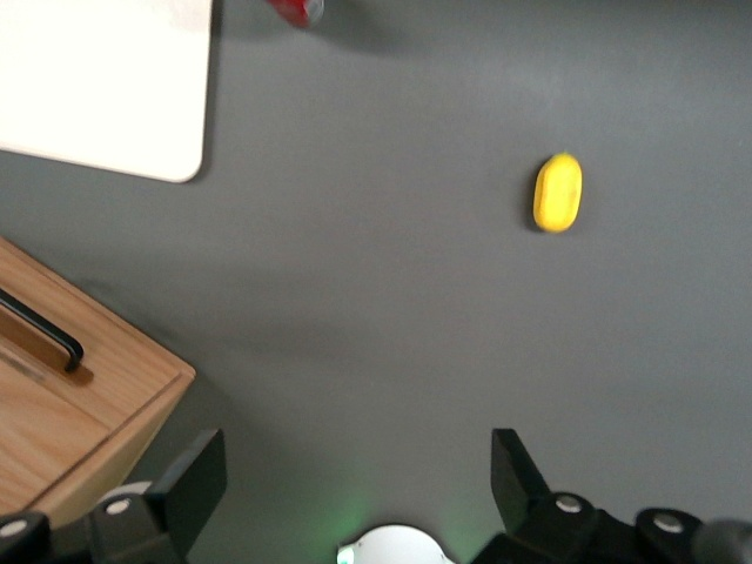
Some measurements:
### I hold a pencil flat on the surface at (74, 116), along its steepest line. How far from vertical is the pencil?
90°

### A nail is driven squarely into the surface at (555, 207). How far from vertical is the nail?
10°

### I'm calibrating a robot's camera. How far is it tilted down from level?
74°

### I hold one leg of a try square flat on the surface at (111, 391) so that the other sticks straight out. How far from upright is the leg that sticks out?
89°

